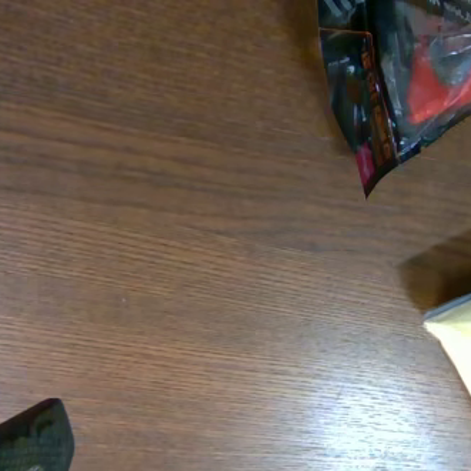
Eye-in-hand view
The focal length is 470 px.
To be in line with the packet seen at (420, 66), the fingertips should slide 4.3 centimeters to the right.
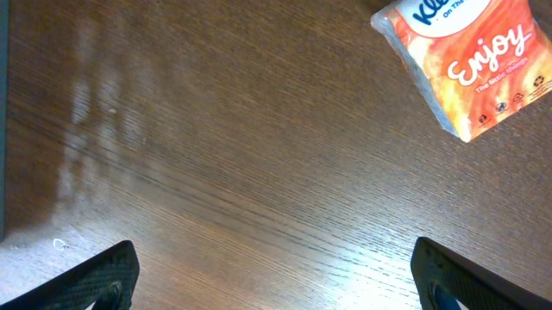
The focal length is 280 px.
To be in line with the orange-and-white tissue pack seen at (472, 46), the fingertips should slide 8.2 centimeters to the right.
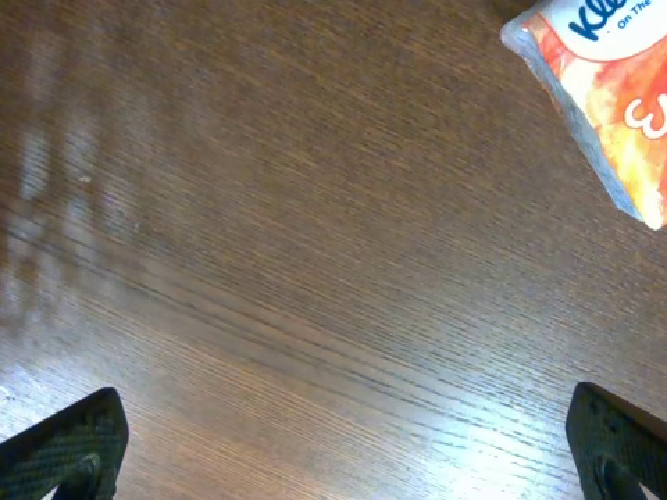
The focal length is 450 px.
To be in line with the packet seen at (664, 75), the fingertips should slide 8.3 centimeters to the right.
